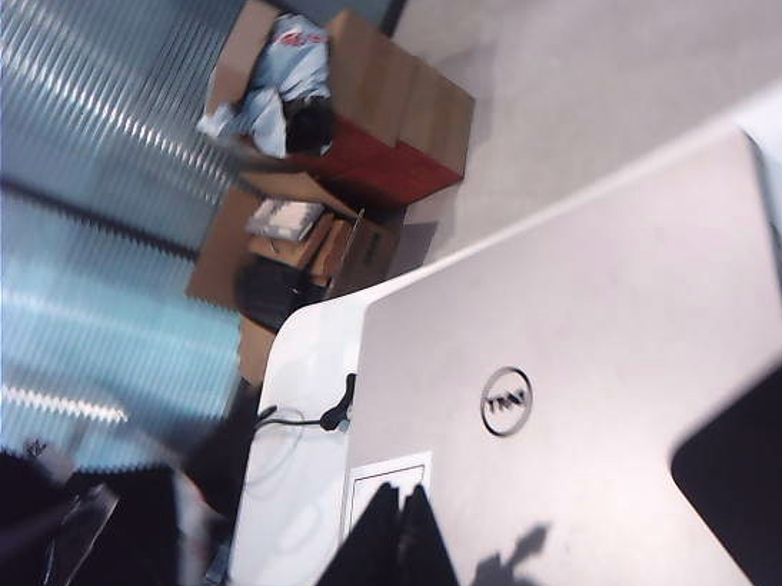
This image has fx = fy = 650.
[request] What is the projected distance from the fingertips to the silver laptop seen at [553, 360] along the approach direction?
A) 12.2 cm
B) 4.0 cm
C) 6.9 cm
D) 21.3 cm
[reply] D) 21.3 cm
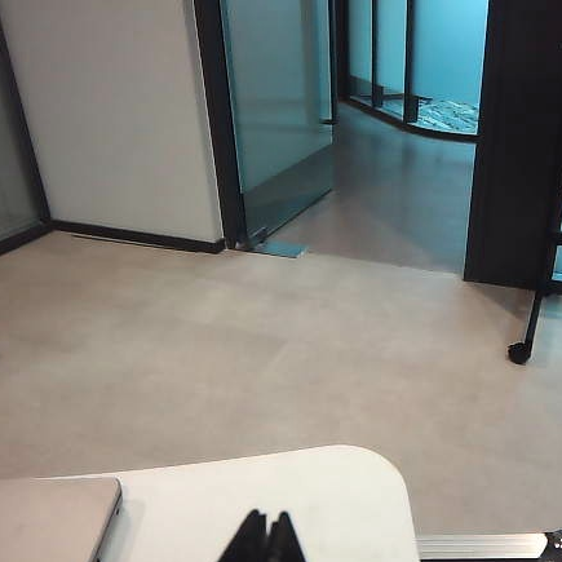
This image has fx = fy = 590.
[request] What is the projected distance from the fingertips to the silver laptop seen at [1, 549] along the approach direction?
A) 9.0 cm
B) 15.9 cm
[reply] B) 15.9 cm
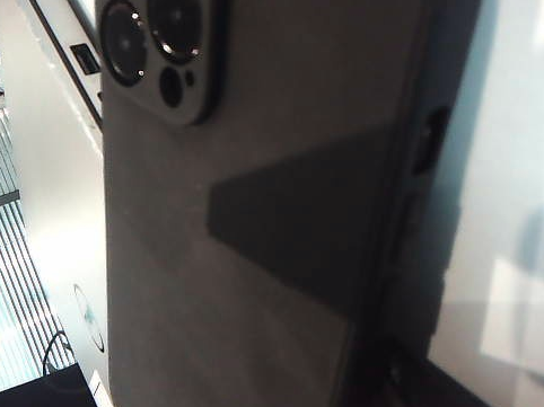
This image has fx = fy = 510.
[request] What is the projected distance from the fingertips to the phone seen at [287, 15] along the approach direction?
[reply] 0.9 cm
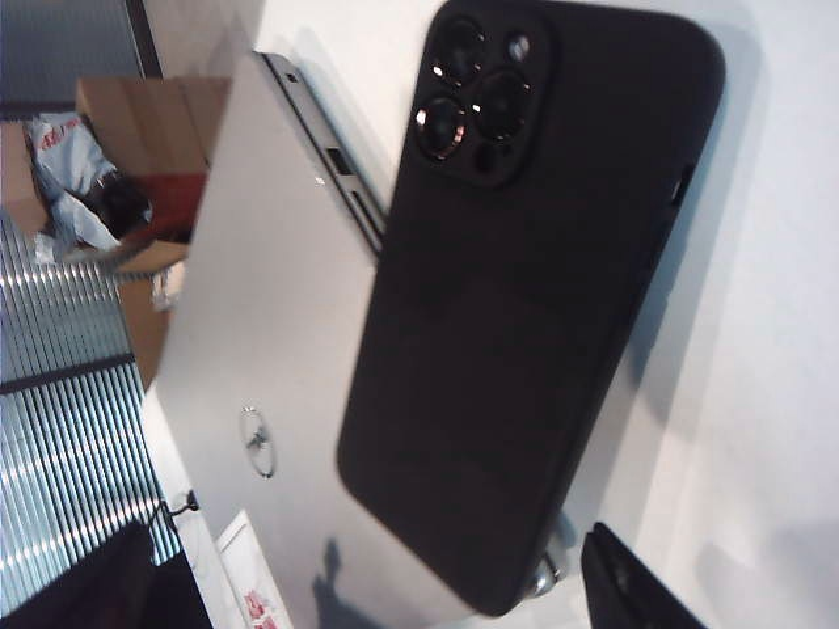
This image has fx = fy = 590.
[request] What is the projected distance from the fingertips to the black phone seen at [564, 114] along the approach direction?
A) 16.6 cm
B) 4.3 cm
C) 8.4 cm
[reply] C) 8.4 cm
